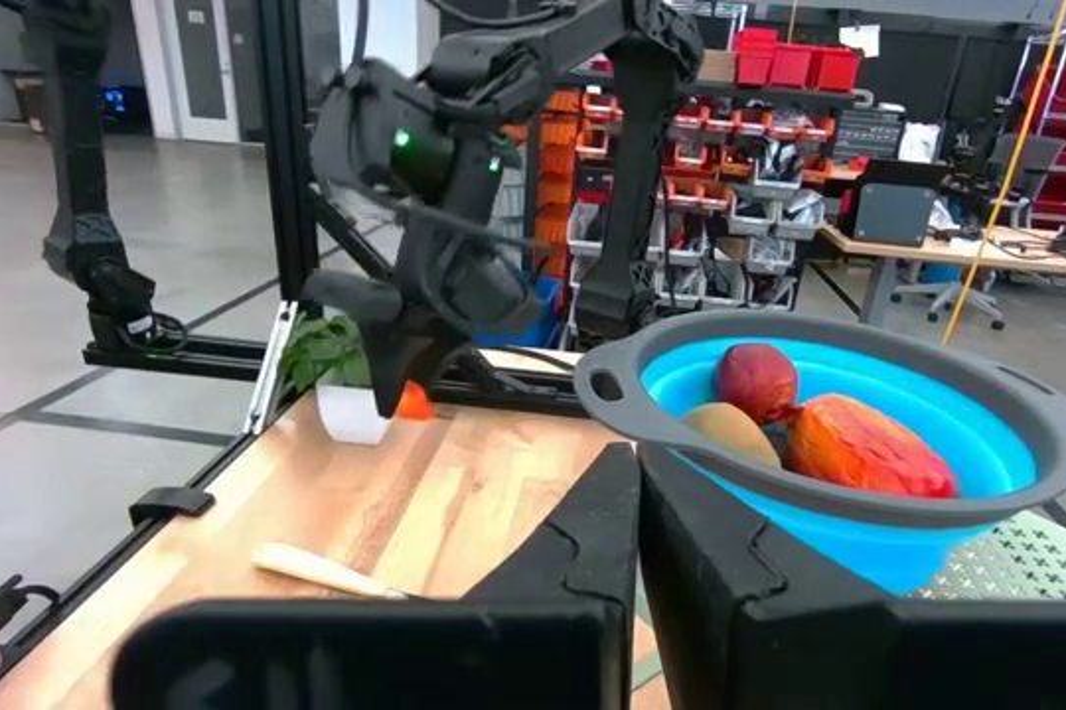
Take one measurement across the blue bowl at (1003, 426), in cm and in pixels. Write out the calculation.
True size ≈ 18.8 cm
Opposite edges: (664, 324), (1013, 513)
Size in the image = √((1013 - 664)² + (513 - 324)²) = 397 px
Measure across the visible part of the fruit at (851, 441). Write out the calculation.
True size ≈ 7.6 cm
Opposite edges: (789, 426), (946, 466)
Size in the image = √((946 - 789)² + (466 - 426)²) = 162 px
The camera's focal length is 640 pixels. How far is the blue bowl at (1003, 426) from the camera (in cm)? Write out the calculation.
Depth = focal length · true size / size in the image = 640 · 18.8 / 397 = 30.3 cm
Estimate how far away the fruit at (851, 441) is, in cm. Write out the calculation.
Depth = focal length · true size / size in the image = 640 · 7.6 / 162 = 30.0 cm
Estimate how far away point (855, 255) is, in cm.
212.7
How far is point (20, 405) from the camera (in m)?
2.194
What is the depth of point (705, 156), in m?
2.187
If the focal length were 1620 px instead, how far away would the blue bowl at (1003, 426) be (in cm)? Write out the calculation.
Depth = focal length · true size / size in the image = 1620 · 18.8 / 397 = 76.7 cm
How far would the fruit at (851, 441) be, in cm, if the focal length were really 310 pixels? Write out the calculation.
Depth = focal length · true size / size in the image = 310 · 7.6 / 162 = 14.5 cm
